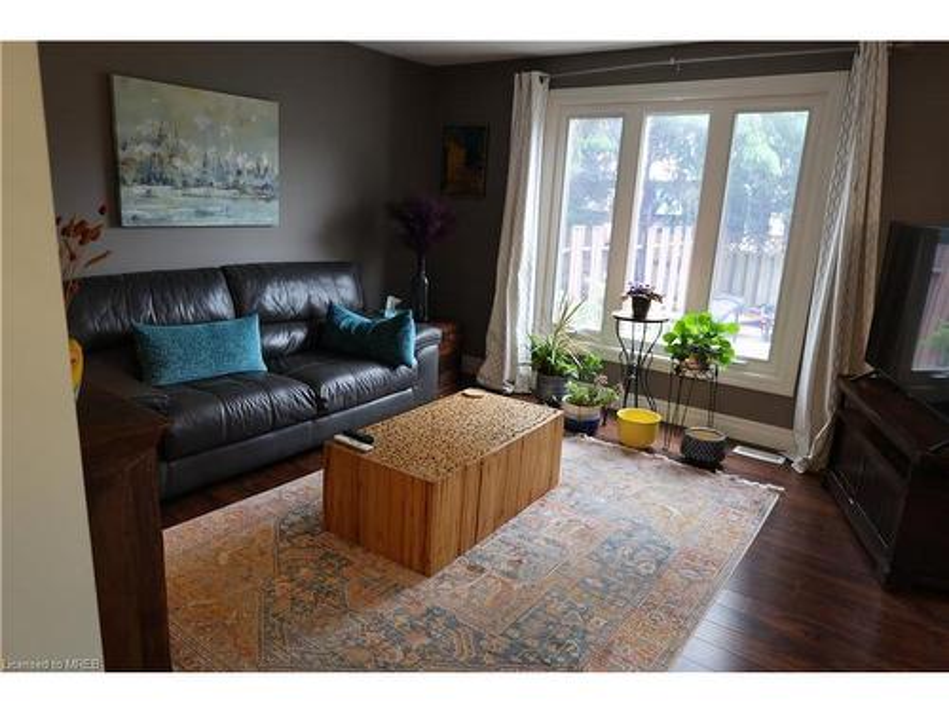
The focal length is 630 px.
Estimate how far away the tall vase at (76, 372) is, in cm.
127.1
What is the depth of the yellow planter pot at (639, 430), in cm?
372.5
